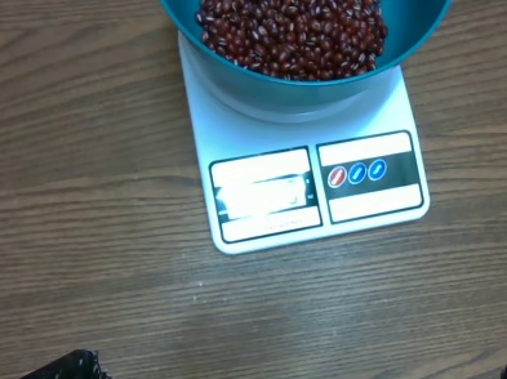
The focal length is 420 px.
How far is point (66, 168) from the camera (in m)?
0.291
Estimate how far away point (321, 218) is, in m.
0.285
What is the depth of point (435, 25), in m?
0.216
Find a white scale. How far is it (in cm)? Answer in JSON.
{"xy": [315, 174], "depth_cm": 28.6}
